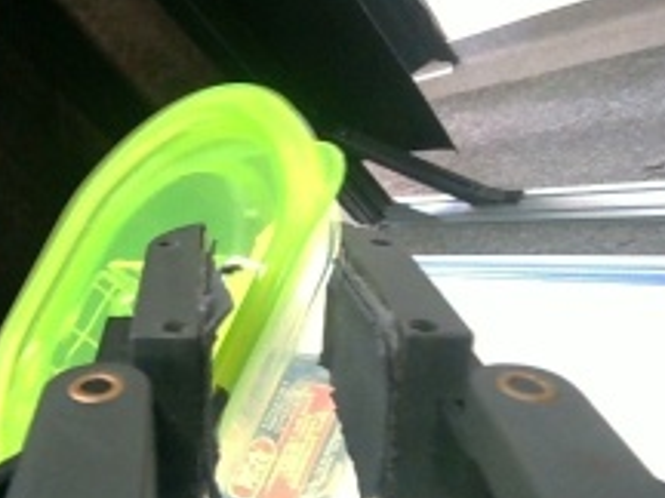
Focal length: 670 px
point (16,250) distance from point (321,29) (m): 0.74
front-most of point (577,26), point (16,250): point (16,250)
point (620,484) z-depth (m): 0.07
